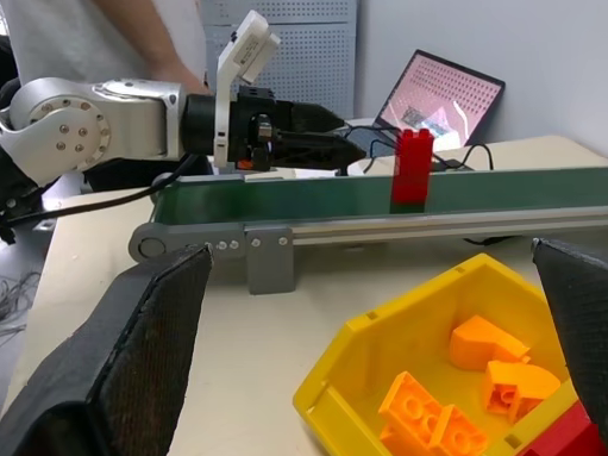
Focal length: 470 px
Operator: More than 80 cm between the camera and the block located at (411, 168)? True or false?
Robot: false
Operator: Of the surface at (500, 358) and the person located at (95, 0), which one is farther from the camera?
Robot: the person located at (95, 0)
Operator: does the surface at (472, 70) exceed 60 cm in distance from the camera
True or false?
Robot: true
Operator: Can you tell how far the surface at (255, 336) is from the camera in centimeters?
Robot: 38.9 cm
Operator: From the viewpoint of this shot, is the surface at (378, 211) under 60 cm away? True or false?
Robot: true
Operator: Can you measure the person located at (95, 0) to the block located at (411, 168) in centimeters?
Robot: 53.5 cm
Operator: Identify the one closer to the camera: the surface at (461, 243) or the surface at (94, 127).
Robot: the surface at (94, 127)
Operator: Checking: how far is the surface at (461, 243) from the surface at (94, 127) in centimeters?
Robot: 37.4 cm
